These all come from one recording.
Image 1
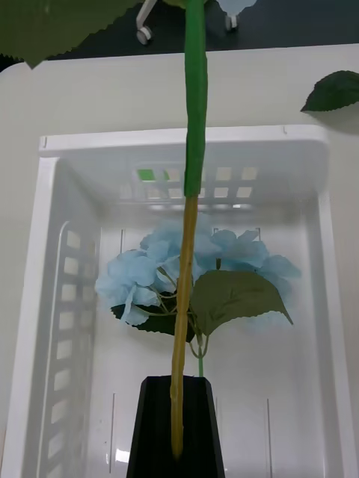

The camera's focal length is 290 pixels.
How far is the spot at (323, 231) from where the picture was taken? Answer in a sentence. I'd estimate 30 cm.
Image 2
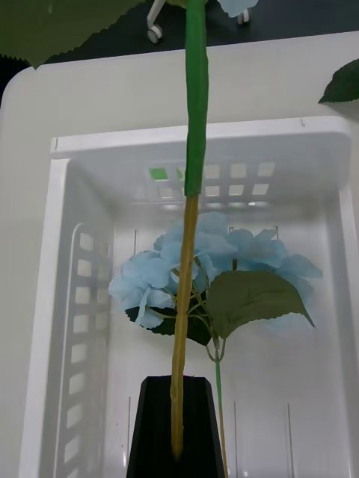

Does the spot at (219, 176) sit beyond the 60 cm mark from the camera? no
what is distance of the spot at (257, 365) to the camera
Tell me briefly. 29 cm from the camera.
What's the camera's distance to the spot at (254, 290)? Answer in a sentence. It's roughly 21 cm from the lens.
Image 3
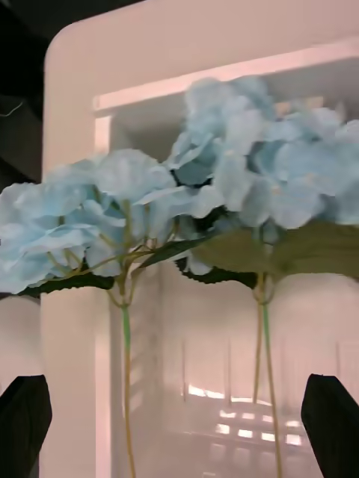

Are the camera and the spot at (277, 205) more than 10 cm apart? yes
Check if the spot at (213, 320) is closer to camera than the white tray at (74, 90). yes
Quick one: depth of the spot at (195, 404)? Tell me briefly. Estimated at 32 cm.
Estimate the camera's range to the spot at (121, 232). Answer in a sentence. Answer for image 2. Its depth is about 34 cm.
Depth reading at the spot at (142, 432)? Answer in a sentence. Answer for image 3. It's roughly 29 cm from the lens.
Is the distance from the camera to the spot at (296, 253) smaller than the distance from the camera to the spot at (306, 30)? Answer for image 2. yes
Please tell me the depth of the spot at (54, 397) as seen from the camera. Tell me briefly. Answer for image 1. Estimated at 24 cm.
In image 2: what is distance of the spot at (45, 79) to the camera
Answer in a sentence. It's roughly 42 cm from the lens.
